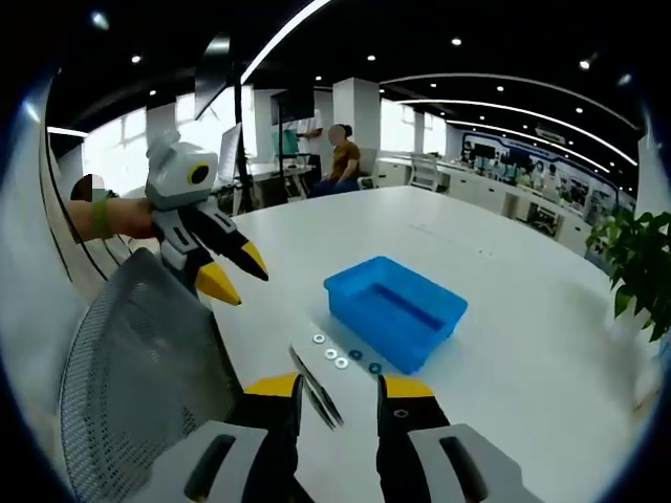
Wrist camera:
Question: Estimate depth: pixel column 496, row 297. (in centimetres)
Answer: 34 centimetres

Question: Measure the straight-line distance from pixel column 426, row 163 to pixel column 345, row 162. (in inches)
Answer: 49 inches

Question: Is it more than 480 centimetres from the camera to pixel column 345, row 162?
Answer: no

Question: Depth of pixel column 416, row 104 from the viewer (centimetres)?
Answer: 446 centimetres

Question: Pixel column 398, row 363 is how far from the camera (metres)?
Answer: 0.23 metres

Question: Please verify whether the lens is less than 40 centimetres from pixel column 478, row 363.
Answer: yes

